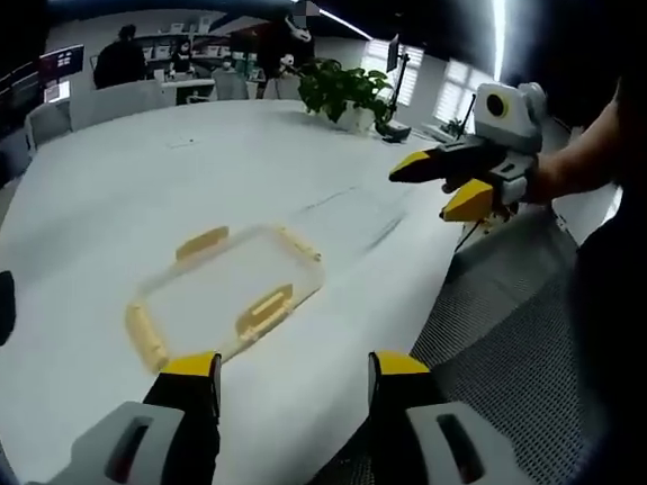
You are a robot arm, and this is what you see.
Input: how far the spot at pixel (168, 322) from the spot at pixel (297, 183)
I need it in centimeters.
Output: 31.1
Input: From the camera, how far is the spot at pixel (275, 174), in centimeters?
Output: 41.4
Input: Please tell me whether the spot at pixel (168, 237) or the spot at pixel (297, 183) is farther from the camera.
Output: spot at pixel (297, 183)
